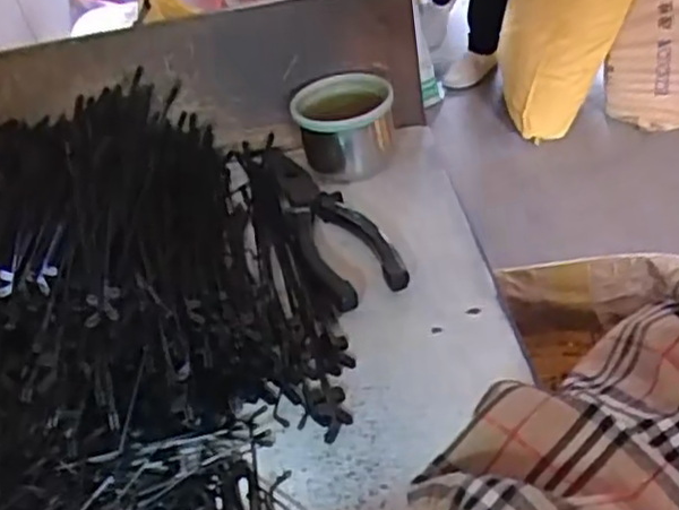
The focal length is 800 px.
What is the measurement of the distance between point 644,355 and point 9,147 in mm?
416

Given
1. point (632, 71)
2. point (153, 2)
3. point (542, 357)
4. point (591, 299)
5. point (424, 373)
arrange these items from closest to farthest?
1. point (424, 373)
2. point (591, 299)
3. point (542, 357)
4. point (153, 2)
5. point (632, 71)

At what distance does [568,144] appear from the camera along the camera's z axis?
2.03 m

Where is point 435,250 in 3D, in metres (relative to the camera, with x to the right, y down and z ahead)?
(0.058, -0.003, 0.483)

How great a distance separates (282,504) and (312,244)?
0.19 meters

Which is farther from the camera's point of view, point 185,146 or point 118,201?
point 185,146

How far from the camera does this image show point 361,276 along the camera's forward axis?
47.2 centimetres

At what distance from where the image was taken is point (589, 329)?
92.0 cm

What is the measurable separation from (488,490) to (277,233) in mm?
301

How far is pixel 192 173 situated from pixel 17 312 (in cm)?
17.3

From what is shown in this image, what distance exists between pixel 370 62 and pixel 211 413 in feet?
0.96

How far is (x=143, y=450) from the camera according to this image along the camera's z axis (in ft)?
1.26

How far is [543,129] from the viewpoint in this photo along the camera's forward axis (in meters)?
2.03

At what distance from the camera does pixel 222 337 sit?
40.6 cm

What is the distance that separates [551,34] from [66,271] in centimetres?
166.8

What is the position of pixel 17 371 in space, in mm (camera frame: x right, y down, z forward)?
(-157, 57, 395)

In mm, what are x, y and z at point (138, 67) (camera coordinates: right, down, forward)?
(-142, -133, 563)

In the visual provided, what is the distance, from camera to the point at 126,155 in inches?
20.22

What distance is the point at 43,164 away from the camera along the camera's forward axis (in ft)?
1.64

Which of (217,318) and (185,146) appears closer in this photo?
(217,318)

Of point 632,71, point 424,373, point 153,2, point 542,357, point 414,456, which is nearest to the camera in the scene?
point 414,456

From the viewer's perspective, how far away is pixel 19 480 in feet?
1.18

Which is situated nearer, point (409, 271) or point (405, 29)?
point (409, 271)
